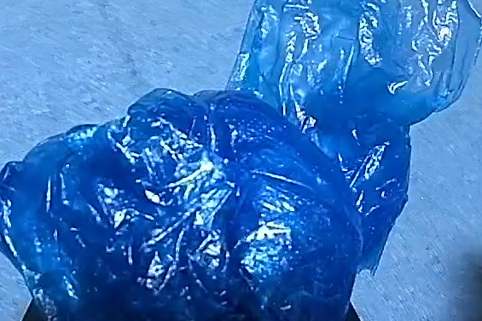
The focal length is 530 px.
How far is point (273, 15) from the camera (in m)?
0.121
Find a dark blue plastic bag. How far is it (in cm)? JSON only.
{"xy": [358, 41], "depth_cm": 11.6}
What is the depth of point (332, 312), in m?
0.088
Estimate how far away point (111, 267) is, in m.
0.083
